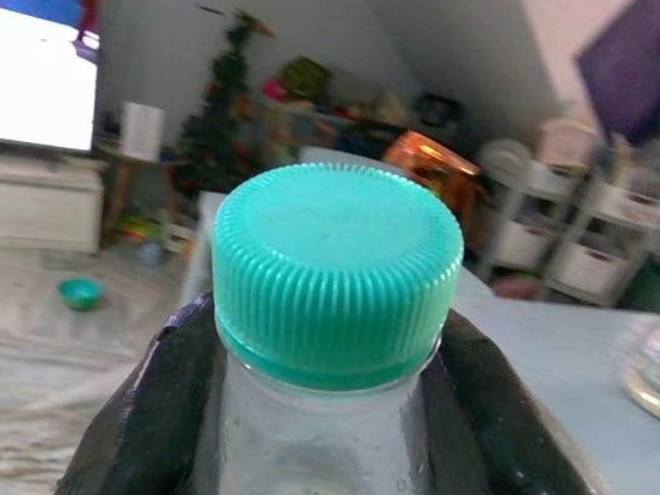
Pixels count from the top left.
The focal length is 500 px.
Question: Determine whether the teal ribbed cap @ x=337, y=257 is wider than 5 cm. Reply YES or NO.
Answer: NO.

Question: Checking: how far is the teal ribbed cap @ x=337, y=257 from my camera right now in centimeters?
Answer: 6.1 cm.

